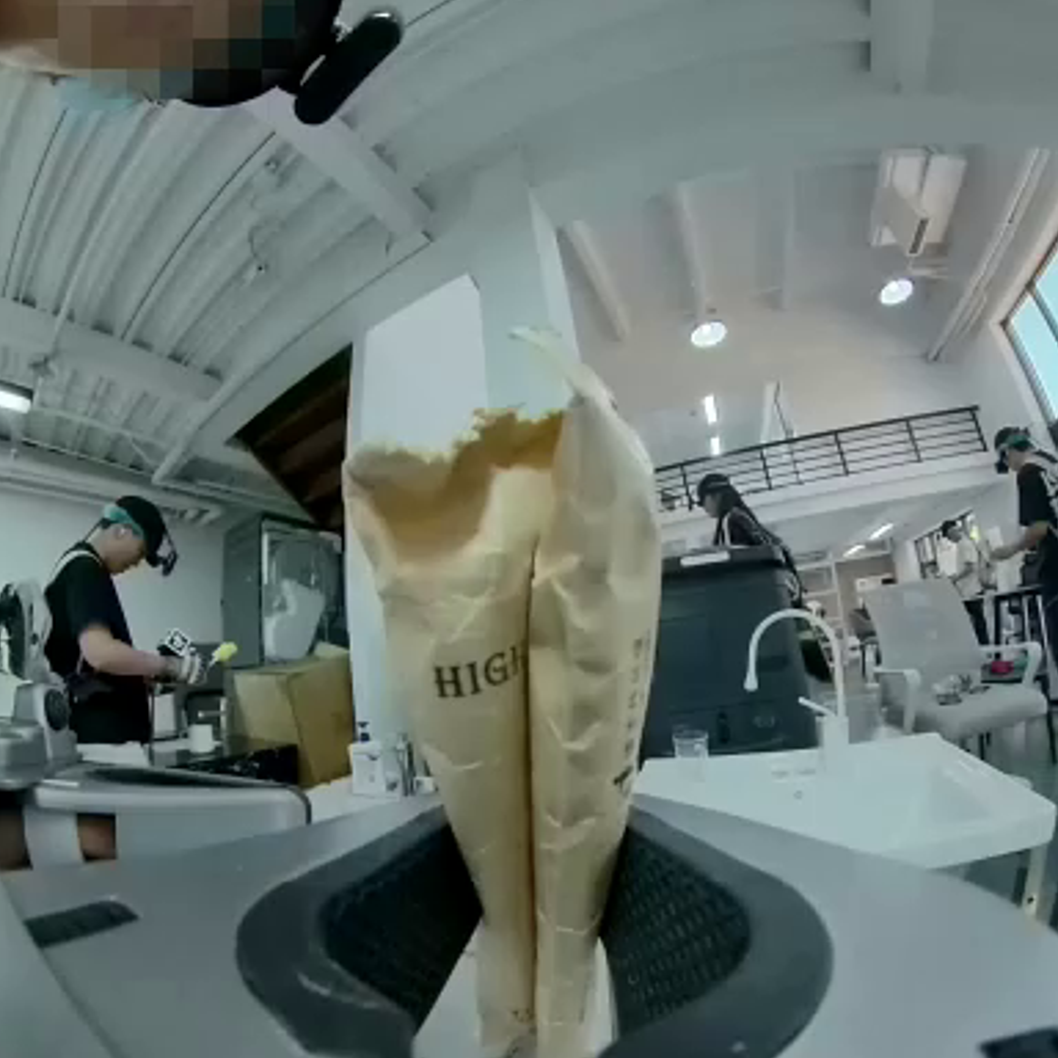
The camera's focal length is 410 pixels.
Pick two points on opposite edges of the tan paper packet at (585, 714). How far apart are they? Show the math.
Actual size ≈ 1.9 cm
Endpoints: (529, 715), (642, 713)
Size in the image = √((642 − 529)² + (715 − 713)²) = 113 px
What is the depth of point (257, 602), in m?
2.003
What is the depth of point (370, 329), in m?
1.717
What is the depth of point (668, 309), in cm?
500.5
